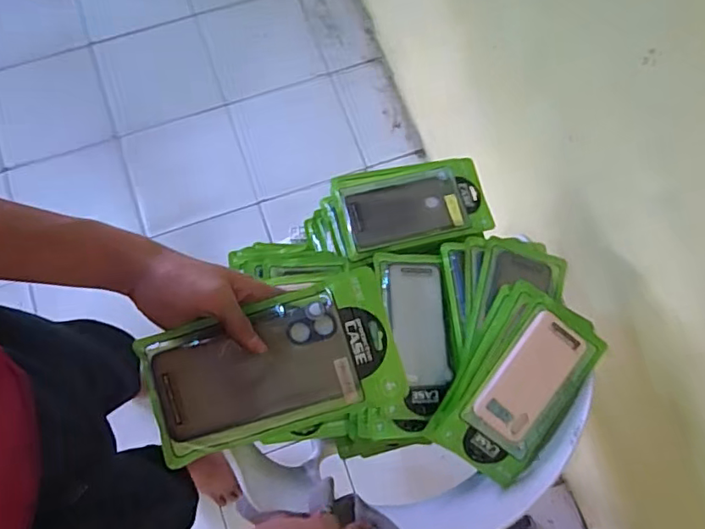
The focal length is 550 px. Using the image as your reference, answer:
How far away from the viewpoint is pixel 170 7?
5.153 ft

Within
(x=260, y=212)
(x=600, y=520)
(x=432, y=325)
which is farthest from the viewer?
(x=260, y=212)

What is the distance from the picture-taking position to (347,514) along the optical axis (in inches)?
25.10

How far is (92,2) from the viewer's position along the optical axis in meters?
1.551

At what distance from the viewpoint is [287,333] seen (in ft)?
1.490

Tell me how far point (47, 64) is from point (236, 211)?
0.676m

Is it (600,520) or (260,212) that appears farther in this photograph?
(260,212)

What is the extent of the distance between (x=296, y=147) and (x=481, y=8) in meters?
0.607

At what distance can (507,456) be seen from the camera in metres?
0.651

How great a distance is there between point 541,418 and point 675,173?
0.335m

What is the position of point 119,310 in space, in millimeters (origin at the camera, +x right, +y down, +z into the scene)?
(-394, 78, 938)

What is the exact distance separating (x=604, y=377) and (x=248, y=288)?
68.3cm

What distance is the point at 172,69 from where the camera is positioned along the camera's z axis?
1.538 meters

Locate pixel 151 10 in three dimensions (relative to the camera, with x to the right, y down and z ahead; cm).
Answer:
(-56.8, -71.7, 156.4)

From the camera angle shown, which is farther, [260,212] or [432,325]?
[260,212]

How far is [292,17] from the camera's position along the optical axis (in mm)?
1569

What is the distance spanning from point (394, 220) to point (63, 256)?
44.3cm

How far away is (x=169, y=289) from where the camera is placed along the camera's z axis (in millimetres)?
415

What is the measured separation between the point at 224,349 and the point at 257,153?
1.117 meters

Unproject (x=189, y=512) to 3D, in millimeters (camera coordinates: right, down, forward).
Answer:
(-253, 384, 859)

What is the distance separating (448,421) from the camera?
25.48 inches

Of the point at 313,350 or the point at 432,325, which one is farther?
the point at 432,325

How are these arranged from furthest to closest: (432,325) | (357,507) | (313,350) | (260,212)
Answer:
(260,212)
(432,325)
(357,507)
(313,350)
